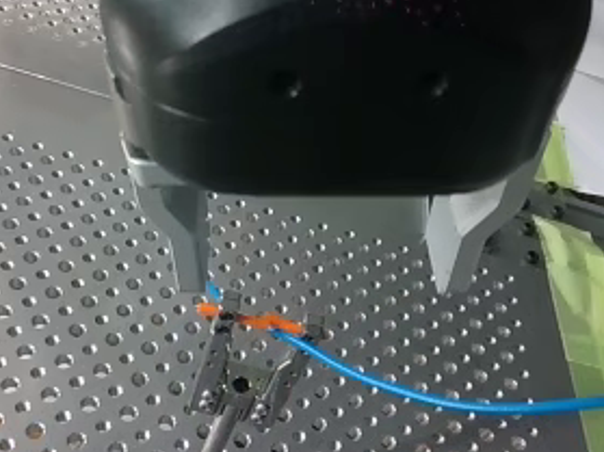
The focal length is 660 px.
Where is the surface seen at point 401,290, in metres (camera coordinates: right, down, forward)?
(0.067, 0.044, 0.444)

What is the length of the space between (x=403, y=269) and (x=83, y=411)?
0.233 meters

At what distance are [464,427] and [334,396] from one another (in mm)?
79

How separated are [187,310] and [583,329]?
0.905 ft

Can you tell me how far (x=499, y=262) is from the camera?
19.17 inches

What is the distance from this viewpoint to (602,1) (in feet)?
2.930

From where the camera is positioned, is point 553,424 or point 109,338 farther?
point 553,424

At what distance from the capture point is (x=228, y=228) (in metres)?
0.435

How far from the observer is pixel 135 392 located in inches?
13.40

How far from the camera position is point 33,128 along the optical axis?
0.446m

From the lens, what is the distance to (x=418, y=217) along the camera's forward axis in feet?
1.627

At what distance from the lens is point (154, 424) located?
0.332 metres

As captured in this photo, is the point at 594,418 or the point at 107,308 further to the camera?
the point at 594,418

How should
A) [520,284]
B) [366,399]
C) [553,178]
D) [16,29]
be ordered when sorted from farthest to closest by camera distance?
[553,178]
[16,29]
[520,284]
[366,399]

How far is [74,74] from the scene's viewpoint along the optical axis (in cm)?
49.4

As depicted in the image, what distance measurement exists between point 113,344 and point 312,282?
0.132 metres

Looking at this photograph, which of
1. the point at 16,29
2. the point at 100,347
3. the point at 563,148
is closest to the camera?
the point at 100,347

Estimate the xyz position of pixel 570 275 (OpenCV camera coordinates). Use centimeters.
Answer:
(19.8, 3.7, 49.5)

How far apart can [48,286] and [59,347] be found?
0.040 m

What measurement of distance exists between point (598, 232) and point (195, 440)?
38.6cm

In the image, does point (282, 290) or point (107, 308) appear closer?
point (107, 308)

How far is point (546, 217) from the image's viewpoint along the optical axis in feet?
1.766

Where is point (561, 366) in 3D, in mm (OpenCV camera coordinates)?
(170, 92, 437)
